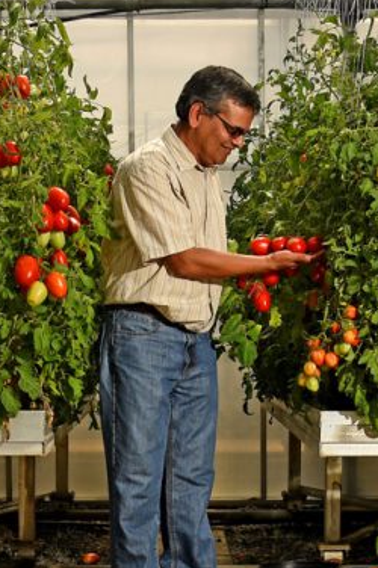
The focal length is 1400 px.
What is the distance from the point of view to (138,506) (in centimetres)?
431

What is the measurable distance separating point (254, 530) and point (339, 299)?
1.90 meters

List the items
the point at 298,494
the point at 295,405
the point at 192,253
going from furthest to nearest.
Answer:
the point at 298,494 > the point at 295,405 > the point at 192,253

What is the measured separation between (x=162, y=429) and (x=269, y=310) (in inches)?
30.2

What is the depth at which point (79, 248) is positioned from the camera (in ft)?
15.6

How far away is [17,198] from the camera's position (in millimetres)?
4713

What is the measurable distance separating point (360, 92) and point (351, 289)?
2.40ft

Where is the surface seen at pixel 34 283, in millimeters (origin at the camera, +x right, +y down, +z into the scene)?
(-509, -2, 4585)

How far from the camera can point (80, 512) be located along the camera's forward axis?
6.41m

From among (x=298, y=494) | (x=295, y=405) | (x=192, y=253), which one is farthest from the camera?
(x=298, y=494)

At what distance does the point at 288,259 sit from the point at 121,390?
0.66 meters

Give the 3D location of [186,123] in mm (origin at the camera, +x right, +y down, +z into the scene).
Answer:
(-7, -500, 4347)

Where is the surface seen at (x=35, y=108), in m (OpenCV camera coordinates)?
(-0.53, -0.61, 4.82)

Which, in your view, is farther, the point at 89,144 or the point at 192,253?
the point at 89,144

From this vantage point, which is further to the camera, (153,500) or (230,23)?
(230,23)

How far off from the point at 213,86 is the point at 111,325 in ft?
2.65

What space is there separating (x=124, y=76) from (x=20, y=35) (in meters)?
2.31

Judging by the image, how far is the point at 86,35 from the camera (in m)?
7.31

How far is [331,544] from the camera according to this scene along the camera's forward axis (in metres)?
4.86

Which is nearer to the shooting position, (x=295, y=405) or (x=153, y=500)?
(x=153, y=500)

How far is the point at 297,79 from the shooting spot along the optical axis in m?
5.99

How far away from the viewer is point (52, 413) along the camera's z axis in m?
4.87

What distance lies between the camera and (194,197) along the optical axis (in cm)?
436
